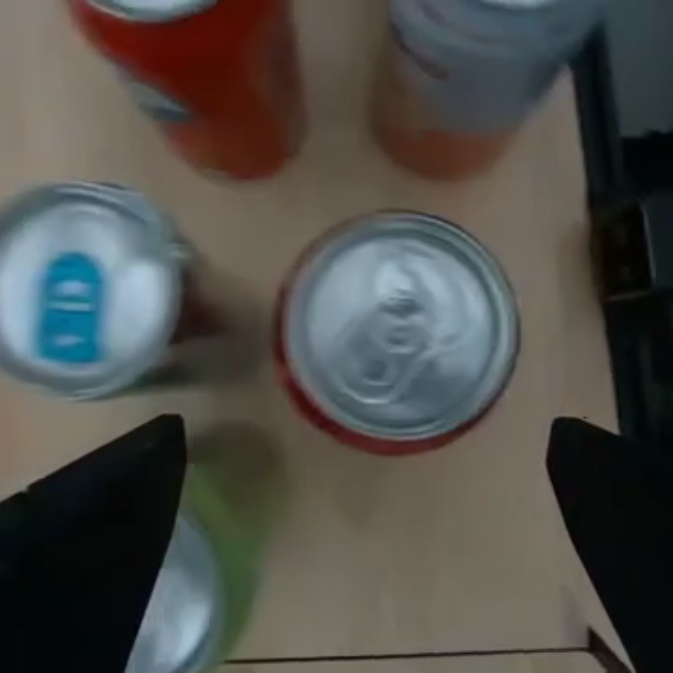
A vertical line starts at the photo's centre and slides sideways. To cross the pale can at column 483, row 66 before reaching a side edge, which way should it slide, right or left?

right

After rotating the image 360 degrees, does the orange-red can at column 193, row 75 appear to the left of the blue-tabbed can at column 71, row 290?

no

If I stand where the camera is, which way do I move my hand to go from the thin black shelf rod at column 595, row 187 to the red can at column 399, row 333, left or right?

left

If a printed copy of the photo were rotated by 180 degrees once, where would the orange-red can at column 193, row 75 be, right or left?

right

If I draw an arrow from the gripper to the thin black shelf rod at column 595, row 187, does it point left or right?

right

To help someone find the pale can at column 483, row 66, should I tell them to look left of the blue-tabbed can at column 71, row 290 in the image?

no

